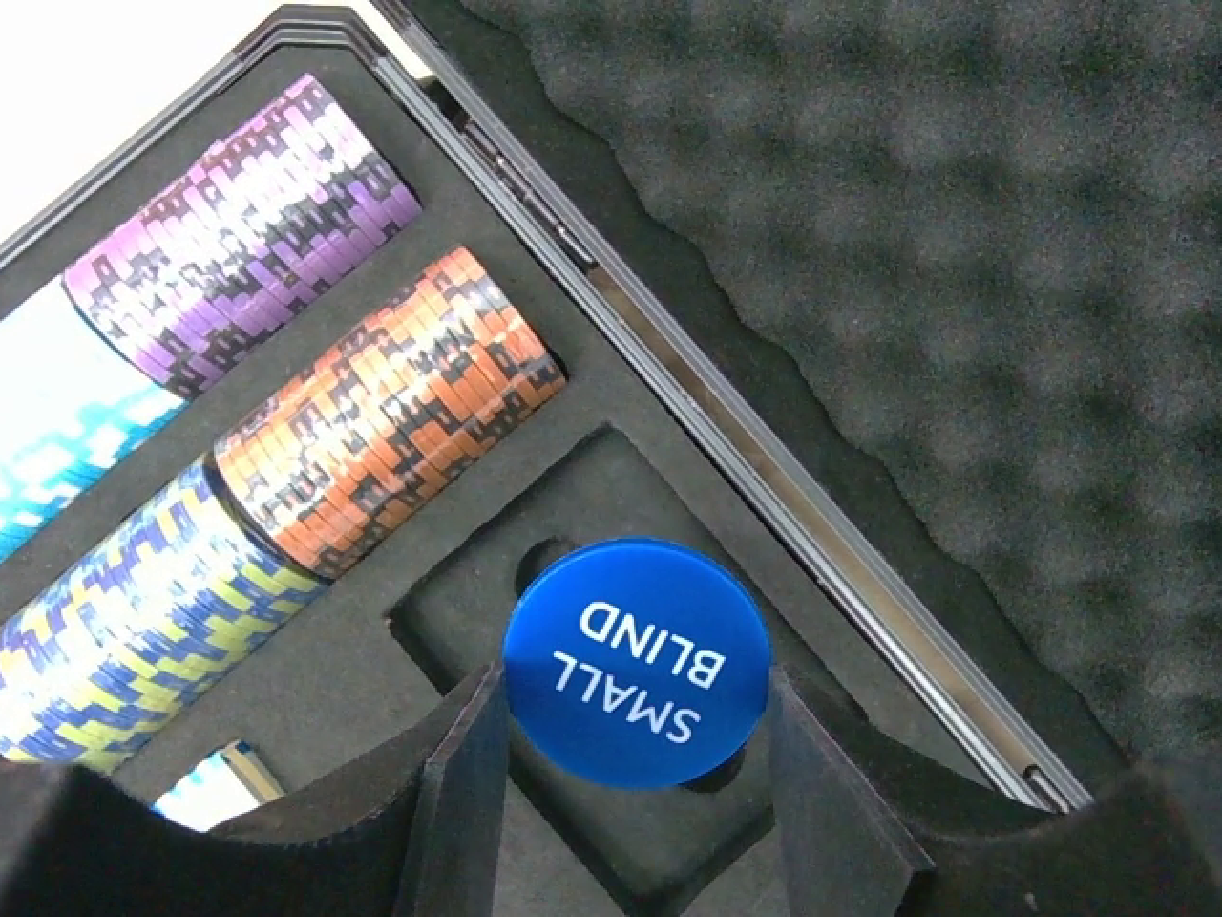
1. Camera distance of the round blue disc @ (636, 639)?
Around 14.2 cm.
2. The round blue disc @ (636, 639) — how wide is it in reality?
Around 4.6 cm.
